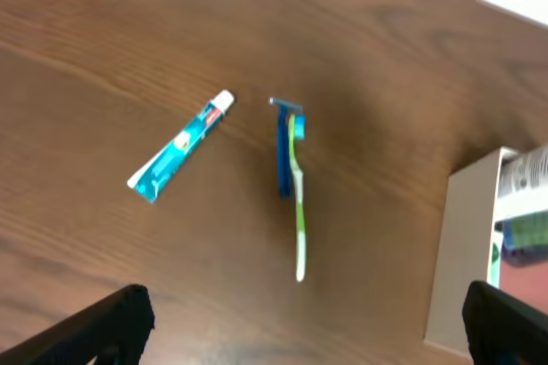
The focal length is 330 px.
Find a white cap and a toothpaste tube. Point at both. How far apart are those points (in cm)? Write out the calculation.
White cap: pixel (223, 100), depth ≈ 37.1 cm
Toothpaste tube: pixel (149, 180), depth ≈ 34.3 cm
Offset across the image ≈ 11.5 cm
Depth offset = 37.1 − 34.3 = 2.8 cm
Total distance = √(offset across the image² + depth offset²) = √(11.5² + 2.8²) = 11.8 cm
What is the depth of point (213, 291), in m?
0.328
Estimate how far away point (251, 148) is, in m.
0.380
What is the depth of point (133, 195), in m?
0.348
